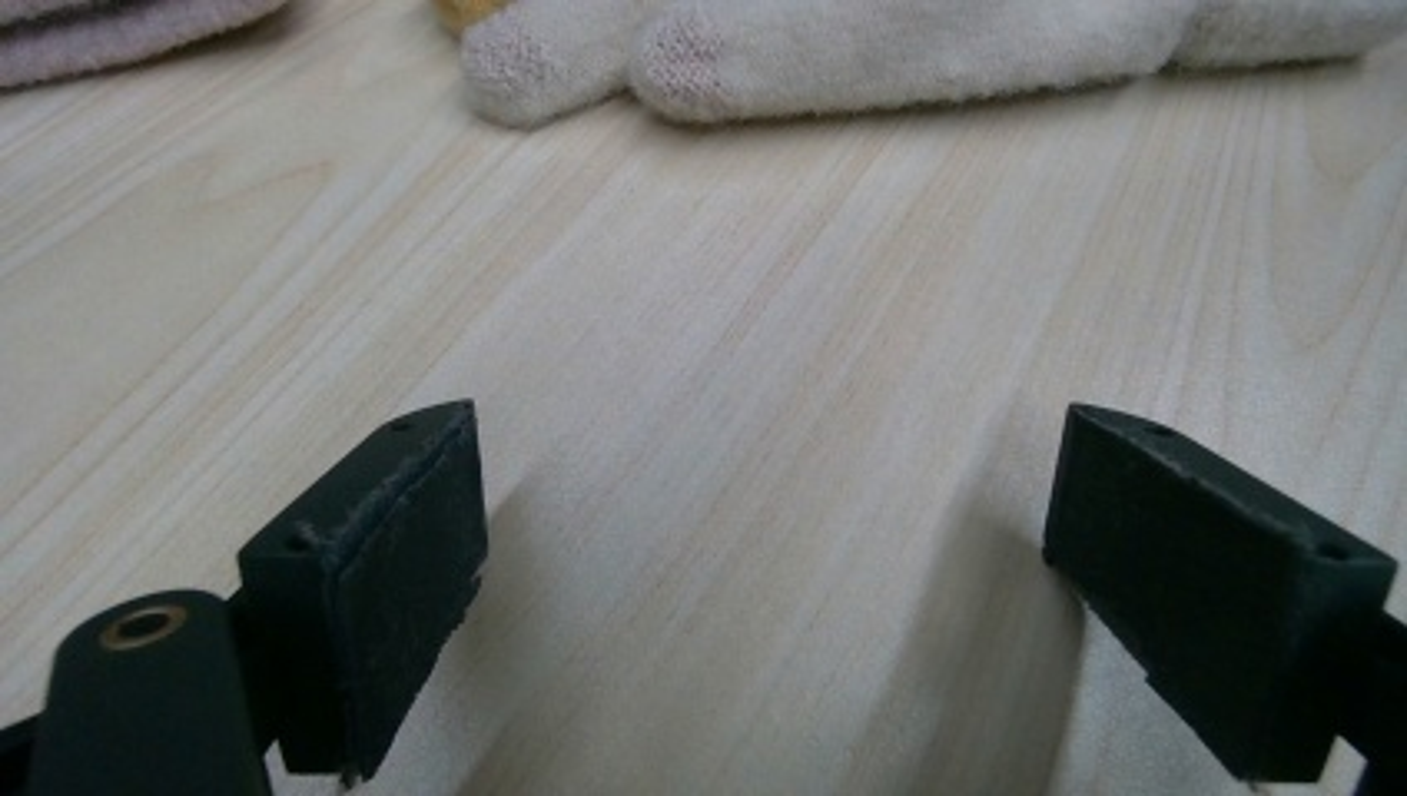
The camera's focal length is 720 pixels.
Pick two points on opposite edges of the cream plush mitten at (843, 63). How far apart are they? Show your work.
Real size ≈ 17.5 cm
Edges: (466, 63), (1302, 63)
Apparent size = 1302 − 466 = 836 px
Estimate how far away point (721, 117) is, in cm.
13.7
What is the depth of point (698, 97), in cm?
13.3
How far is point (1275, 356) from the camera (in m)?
0.118
